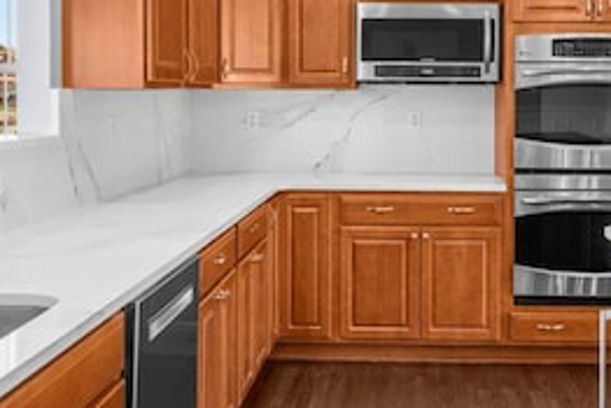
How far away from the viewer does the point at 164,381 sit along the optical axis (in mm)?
2149

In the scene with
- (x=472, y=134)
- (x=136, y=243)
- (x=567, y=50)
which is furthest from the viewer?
(x=472, y=134)

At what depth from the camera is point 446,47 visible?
3878 millimetres

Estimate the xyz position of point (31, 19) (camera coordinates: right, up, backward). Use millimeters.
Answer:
(-958, 660, -2832)

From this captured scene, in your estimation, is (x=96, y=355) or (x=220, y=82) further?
(x=220, y=82)

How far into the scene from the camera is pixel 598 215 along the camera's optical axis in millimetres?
3673

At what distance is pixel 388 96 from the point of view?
4359 millimetres

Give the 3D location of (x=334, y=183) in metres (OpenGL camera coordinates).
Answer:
(0.16, 0.11, -3.95)

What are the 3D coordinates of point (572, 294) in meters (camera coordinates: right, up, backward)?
(1.31, -0.44, -3.76)

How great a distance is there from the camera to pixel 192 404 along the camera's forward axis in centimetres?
242

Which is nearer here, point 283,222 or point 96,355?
point 96,355

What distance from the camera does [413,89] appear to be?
4309 mm

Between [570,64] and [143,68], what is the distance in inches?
79.0

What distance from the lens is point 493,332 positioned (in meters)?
3.87

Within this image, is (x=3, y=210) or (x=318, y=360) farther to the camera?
(x=318, y=360)

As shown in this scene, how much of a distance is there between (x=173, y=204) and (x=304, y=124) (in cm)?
146

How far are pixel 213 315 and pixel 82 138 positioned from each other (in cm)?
91

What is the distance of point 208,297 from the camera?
2612 millimetres

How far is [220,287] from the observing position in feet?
9.07

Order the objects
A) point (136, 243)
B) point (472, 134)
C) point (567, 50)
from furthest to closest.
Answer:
point (472, 134), point (567, 50), point (136, 243)

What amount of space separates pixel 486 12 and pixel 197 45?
57.3 inches

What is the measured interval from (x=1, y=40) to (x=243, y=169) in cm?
170

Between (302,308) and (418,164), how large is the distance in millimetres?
1069
